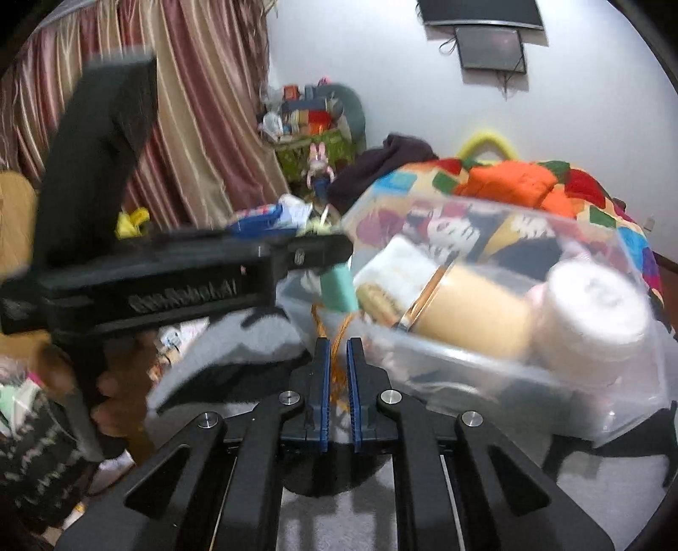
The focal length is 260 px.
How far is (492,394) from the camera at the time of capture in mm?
112

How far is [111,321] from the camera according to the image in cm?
5.3

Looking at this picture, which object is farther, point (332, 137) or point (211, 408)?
point (332, 137)

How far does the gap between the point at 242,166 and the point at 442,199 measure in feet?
5.68

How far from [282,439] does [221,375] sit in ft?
0.56

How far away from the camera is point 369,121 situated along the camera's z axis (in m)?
1.62

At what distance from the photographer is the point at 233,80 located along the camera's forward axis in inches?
53.45

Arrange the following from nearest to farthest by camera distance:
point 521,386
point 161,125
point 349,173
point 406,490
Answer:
point 406,490
point 521,386
point 349,173
point 161,125

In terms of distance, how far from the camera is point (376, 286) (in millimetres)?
192

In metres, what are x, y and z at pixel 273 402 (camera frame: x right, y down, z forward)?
(-0.020, 0.039, 0.077)

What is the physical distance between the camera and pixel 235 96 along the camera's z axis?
1418 mm

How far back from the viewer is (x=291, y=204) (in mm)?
996

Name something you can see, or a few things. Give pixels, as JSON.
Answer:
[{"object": "orange cord", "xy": [337, 368]}]

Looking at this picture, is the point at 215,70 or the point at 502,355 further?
the point at 215,70

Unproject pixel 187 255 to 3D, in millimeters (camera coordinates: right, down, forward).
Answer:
(-40, -7, 64)

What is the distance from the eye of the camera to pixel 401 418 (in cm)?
6.8

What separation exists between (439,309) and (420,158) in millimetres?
877

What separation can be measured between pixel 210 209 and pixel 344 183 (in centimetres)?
105.8
